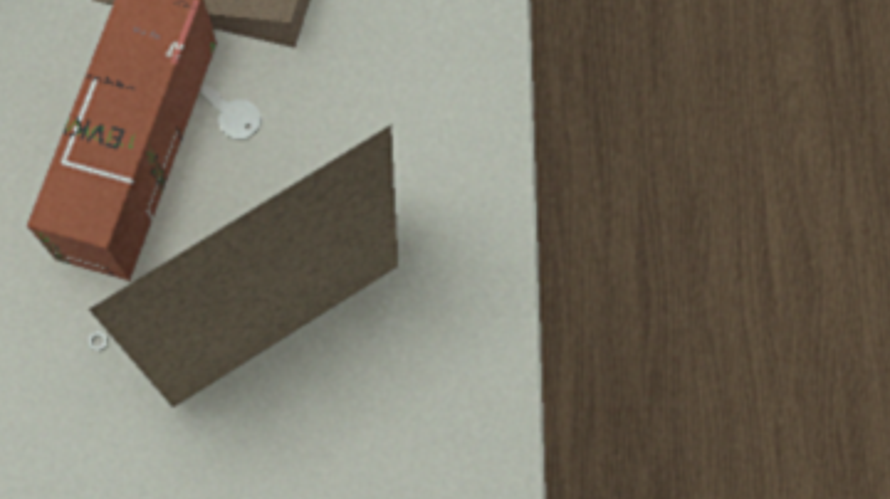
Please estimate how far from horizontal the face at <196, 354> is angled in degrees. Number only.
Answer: 90
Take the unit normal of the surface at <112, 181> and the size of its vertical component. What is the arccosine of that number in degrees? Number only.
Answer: 0
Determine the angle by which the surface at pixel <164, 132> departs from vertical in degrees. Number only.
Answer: 1
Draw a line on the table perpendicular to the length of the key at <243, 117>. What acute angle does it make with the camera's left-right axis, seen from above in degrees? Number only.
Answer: 50
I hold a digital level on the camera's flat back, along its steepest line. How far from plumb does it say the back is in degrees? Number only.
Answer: 72
